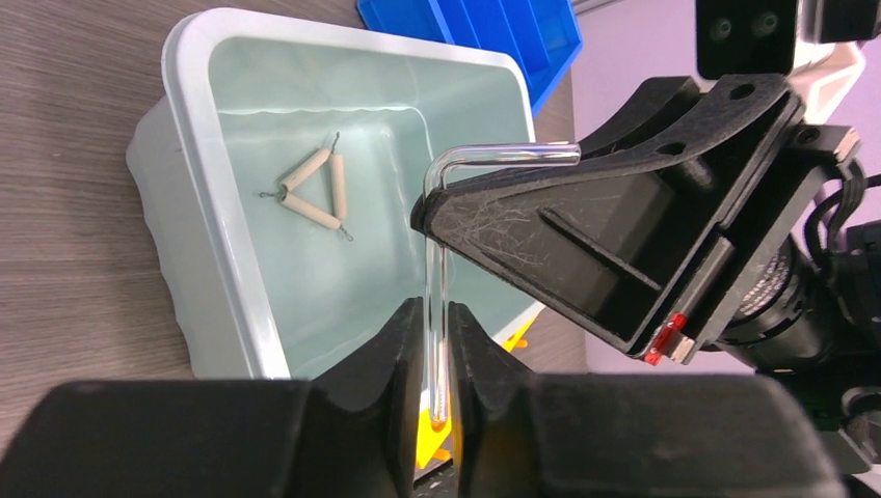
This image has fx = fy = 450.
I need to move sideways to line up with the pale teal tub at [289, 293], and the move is 11.6 cm to the left.
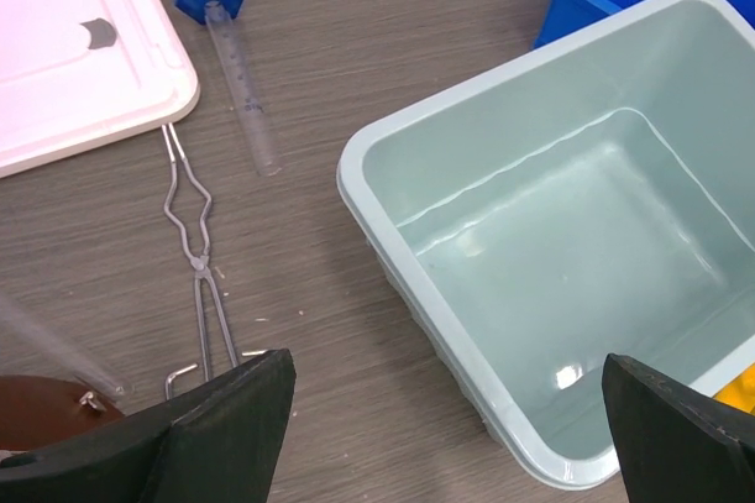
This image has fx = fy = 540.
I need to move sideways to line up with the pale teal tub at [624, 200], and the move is 15.0 cm to the right.
